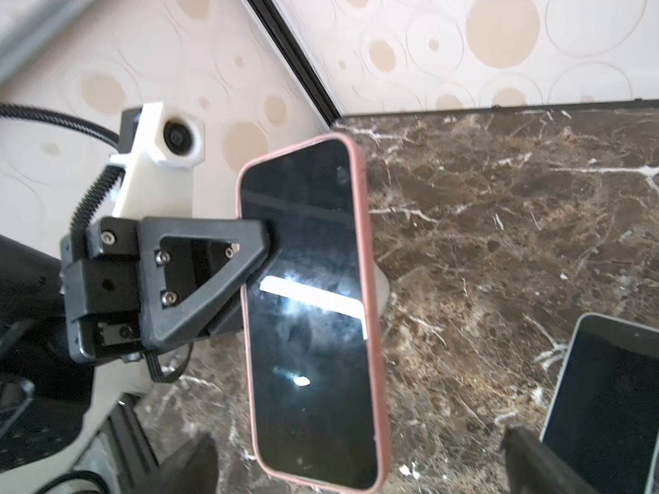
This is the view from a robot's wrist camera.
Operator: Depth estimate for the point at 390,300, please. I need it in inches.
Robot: 17.2 inches.
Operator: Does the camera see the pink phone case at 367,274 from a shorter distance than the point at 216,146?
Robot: Yes.
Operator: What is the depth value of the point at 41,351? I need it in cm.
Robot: 23.0 centimeters.
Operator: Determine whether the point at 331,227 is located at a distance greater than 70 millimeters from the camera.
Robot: Yes.
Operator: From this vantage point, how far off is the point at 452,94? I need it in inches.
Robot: 23.2 inches.
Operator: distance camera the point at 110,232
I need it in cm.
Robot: 18.4 centimeters.
